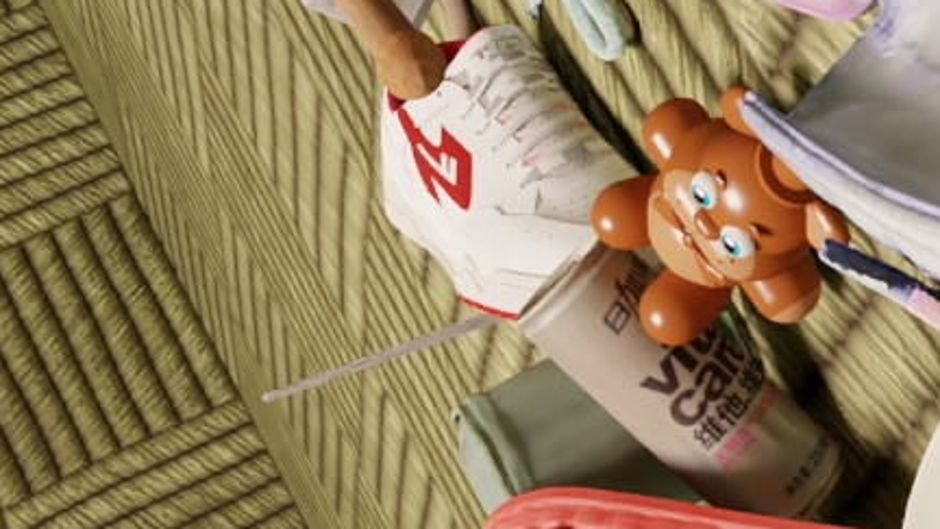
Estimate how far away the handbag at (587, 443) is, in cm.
86.8
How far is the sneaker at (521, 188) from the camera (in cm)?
90.0
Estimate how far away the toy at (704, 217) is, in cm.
71.3
